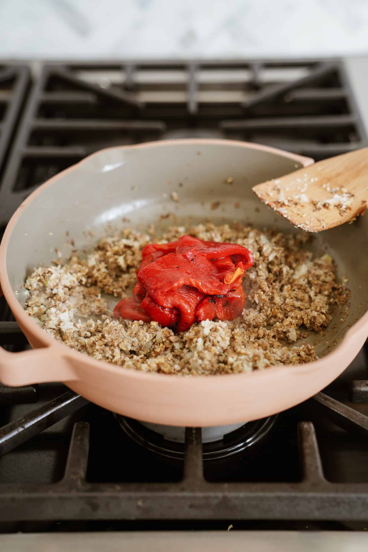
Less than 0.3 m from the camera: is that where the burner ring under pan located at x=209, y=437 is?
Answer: Nope
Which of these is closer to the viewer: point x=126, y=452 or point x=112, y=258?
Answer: point x=126, y=452
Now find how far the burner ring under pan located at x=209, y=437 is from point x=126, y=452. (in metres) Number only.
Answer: 0.06
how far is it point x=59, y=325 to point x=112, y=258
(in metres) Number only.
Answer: 0.09
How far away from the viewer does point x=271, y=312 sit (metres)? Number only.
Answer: 0.48
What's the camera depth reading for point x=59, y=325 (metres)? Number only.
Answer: 0.46
